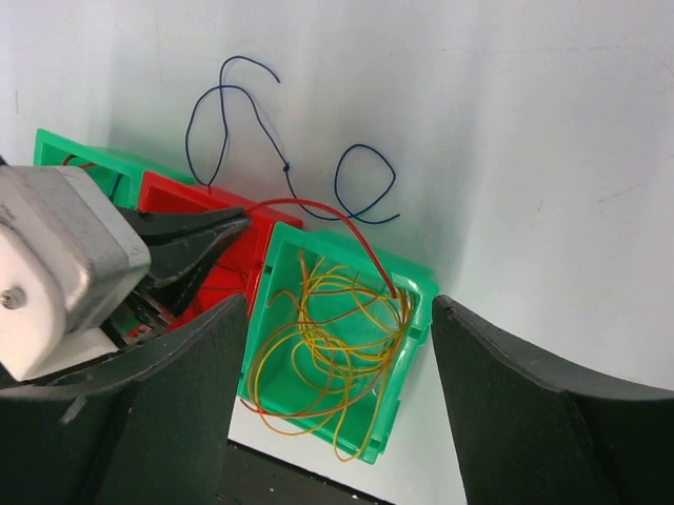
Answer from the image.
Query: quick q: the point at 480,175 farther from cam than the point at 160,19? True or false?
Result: false
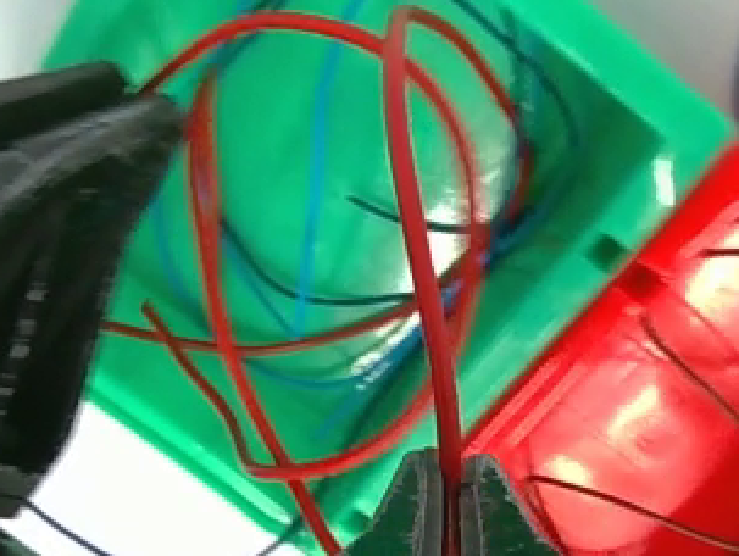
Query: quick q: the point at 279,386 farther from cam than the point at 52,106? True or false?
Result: true
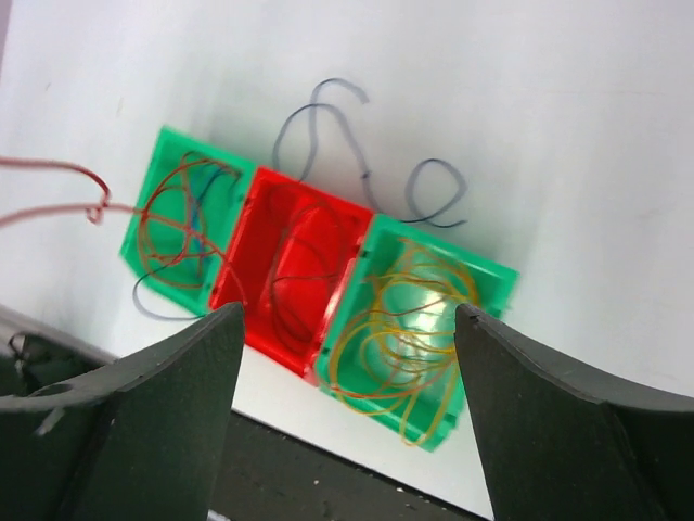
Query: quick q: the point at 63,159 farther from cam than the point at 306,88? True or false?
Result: true
